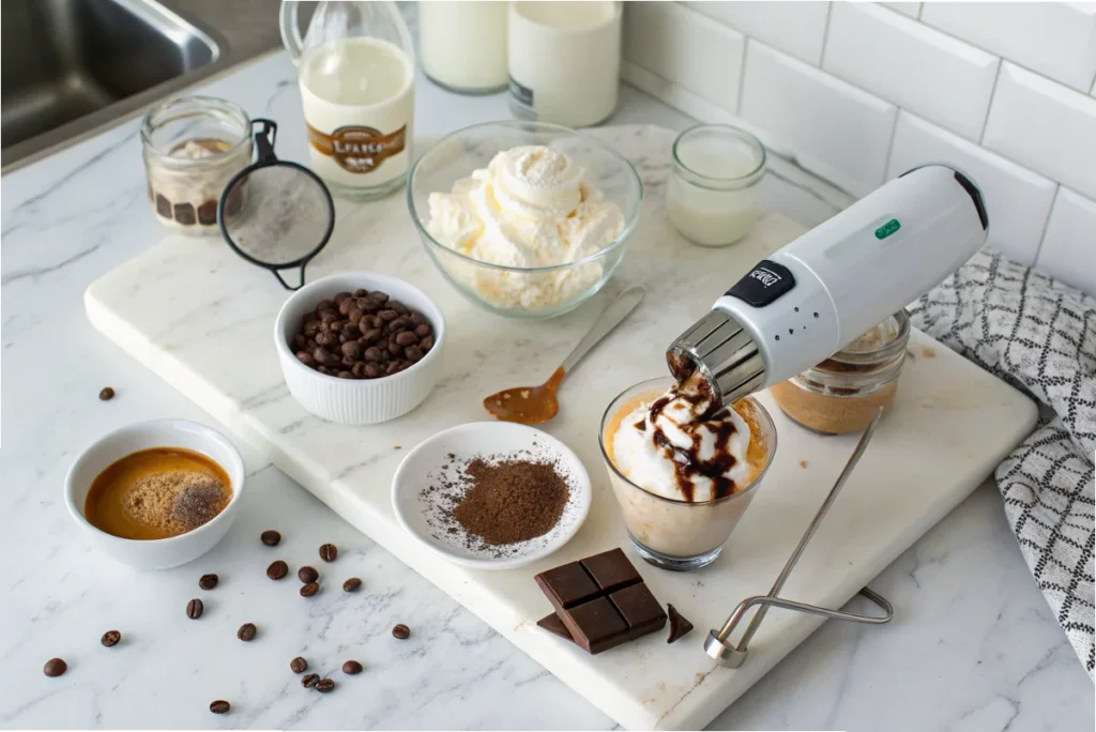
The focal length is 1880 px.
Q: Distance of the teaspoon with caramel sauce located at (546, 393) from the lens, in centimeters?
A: 110.5
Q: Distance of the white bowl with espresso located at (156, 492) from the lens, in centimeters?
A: 103.7
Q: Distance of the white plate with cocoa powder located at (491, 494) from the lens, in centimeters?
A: 104.2
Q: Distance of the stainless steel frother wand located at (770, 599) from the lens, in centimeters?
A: 97.4
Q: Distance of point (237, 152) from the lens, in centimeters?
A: 118.6
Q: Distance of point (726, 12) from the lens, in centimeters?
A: 126.4
